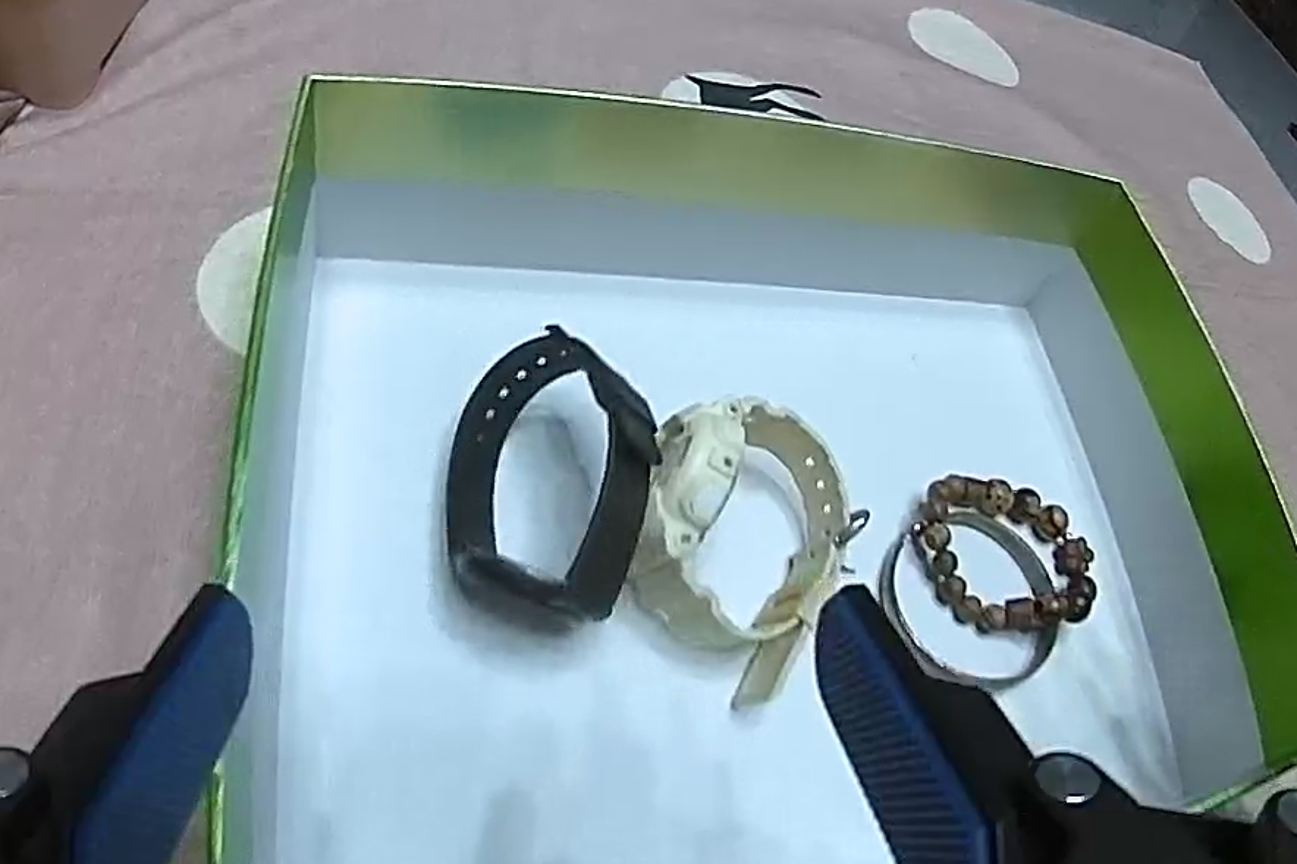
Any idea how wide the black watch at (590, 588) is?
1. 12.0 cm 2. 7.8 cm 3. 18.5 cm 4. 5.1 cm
4. 5.1 cm
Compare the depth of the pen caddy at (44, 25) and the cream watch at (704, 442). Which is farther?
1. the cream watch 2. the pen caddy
2. the pen caddy
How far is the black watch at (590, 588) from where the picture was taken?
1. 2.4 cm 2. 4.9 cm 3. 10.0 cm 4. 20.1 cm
4. 20.1 cm
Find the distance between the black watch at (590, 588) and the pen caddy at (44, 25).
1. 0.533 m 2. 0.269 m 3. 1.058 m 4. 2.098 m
2. 0.269 m
